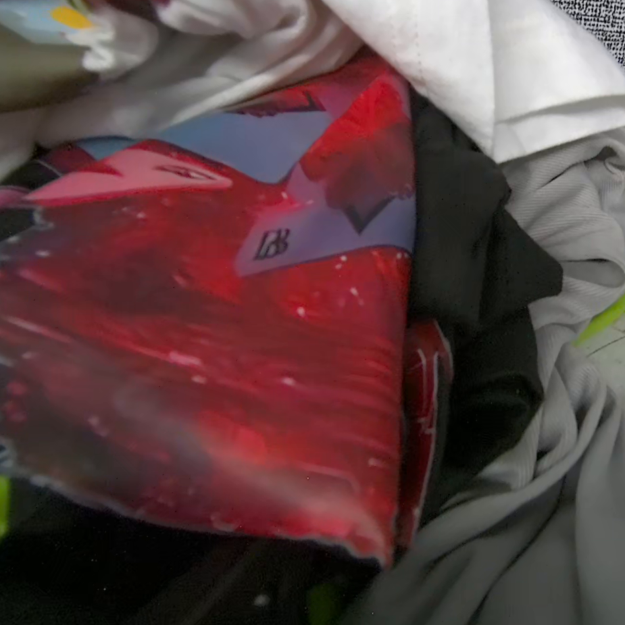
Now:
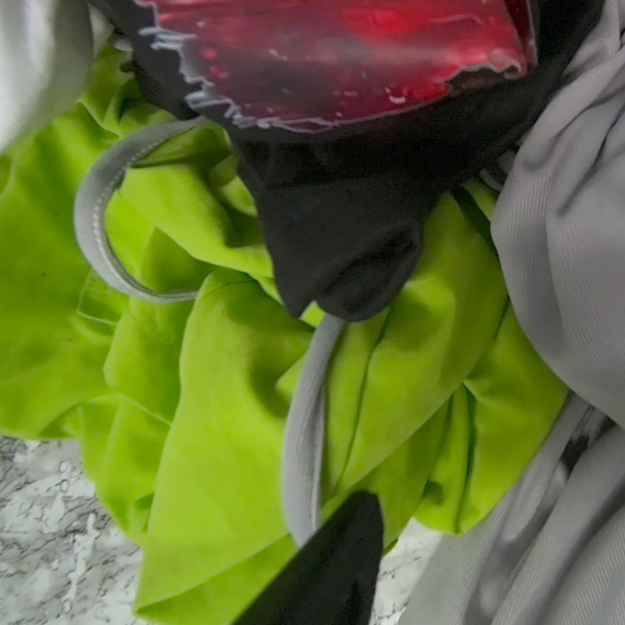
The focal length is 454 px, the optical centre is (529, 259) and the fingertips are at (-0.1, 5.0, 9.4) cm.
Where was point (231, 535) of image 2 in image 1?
out of view
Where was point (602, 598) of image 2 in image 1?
out of view
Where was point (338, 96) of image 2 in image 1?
[147, 497]
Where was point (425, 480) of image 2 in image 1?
out of view
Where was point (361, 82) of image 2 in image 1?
[184, 497]
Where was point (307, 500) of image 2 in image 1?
out of view
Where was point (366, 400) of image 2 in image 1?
out of view
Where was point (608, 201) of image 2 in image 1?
out of view
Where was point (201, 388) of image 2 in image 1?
out of view
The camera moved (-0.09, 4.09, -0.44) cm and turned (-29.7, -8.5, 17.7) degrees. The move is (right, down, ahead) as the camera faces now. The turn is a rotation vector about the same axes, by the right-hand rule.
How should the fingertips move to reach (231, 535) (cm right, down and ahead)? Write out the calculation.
Match in image 1: out of view, so can't triangulate
Estimated depth ≈ 12.0 cm
Right of the camera ≈ -7.9 cm
Down from the camera ≈ 6.9 cm
Offset = (right, down, depth) - fingertips = (-7.9, 6.9, 12.0) - (-0.1, 5.0, 9.4) = (-7.8, 1.9, 2.6) cm
Would the fingertips close on that exact spot? no
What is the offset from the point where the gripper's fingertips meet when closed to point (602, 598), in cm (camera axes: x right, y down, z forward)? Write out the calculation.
Match in image 1: out of view, so can't triangulate
Estimated depth ≈ 13.6 cm
Right of the camera ≈ 2.2 cm
Down from the camera ≈ 9.5 cm
Offset = (right, down, depth) - fingertips = (2.2, 9.5, 13.6) - (-0.1, 5.0, 9.4) = (2.3, 4.5, 4.2) cm
Would the fingertips close on that exact spot? no
